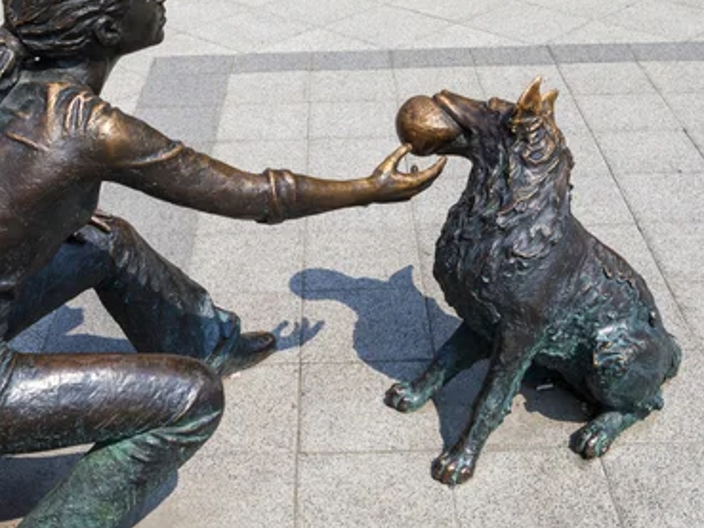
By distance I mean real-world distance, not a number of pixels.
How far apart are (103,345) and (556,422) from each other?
1979mm

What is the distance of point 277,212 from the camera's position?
124 inches

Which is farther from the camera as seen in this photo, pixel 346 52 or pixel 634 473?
pixel 346 52

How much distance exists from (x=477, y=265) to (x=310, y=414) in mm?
1100

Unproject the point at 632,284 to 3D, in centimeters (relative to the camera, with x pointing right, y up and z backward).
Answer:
(99, -7, -378)

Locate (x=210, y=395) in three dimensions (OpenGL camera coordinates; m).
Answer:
(-0.43, -0.40, -3.18)

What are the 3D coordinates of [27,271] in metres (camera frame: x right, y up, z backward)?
(-0.95, -0.02, -3.03)

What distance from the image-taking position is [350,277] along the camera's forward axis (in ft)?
16.9

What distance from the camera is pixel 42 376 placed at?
301 cm

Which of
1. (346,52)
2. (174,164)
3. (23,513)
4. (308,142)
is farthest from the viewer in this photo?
(346,52)

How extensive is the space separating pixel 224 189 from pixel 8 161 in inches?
24.1

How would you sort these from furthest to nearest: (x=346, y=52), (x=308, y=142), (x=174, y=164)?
(x=346, y=52) > (x=308, y=142) > (x=174, y=164)

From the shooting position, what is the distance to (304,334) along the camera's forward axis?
15.5 feet

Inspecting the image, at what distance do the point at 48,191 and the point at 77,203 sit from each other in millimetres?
159

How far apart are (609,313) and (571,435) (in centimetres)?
61

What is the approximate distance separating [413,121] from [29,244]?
1.30 m

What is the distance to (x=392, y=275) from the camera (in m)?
5.14

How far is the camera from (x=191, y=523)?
3.71 metres

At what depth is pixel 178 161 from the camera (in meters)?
2.96

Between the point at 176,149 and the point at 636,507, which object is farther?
the point at 636,507

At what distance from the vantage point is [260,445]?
4065 millimetres

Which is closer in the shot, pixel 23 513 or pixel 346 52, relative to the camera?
pixel 23 513

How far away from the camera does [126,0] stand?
2.85m
